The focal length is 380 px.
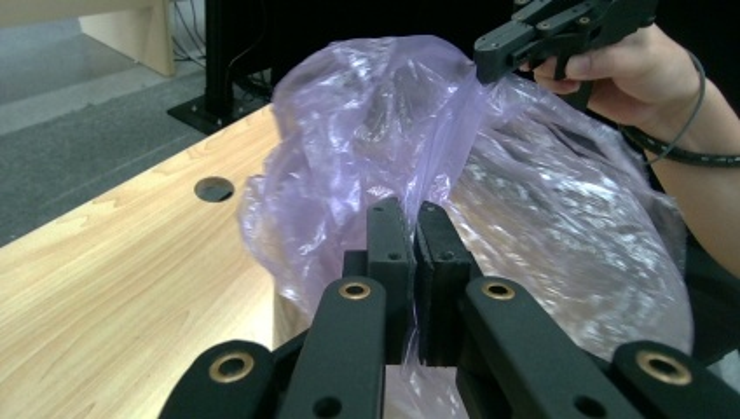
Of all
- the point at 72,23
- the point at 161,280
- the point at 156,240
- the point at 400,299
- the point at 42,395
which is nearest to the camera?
the point at 400,299

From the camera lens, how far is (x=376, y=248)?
0.083m

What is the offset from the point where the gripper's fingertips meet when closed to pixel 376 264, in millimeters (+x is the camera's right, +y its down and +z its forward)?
(-8, 4, -35)

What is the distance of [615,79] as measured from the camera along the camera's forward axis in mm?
270

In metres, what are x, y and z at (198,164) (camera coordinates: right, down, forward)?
(-0.236, -0.061, 0.518)

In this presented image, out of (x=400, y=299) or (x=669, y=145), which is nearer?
(x=400, y=299)

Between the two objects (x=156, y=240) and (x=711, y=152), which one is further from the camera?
(x=156, y=240)

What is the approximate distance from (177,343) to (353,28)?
122.7 centimetres

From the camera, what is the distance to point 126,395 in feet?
1.005

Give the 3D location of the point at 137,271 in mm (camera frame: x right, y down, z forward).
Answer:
(-239, 63, 386)

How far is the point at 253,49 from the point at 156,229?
4.407 ft

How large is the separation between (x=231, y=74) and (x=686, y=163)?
1.606 meters

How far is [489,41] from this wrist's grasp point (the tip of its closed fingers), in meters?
0.179

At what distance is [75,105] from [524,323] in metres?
1.948

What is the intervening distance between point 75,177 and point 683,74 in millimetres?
1566

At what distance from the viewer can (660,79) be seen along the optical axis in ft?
0.882

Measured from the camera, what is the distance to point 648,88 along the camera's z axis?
0.897 feet

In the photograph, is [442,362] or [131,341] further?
[131,341]

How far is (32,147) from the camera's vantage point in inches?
51.41

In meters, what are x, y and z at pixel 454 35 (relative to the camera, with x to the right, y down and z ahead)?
(0.254, -0.524, 1.136)

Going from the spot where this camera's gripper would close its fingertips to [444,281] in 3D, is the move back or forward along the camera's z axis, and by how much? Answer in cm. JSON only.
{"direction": "back", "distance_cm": 3.4}

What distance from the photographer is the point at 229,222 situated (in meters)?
0.461

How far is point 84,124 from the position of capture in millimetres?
1450

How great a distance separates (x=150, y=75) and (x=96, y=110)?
0.368 metres

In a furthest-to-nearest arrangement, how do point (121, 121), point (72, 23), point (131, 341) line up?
1. point (72, 23)
2. point (121, 121)
3. point (131, 341)

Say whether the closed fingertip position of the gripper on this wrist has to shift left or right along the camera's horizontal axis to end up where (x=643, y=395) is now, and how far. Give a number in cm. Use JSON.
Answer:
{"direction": "right", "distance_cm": 2.5}

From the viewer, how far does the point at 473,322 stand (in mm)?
67
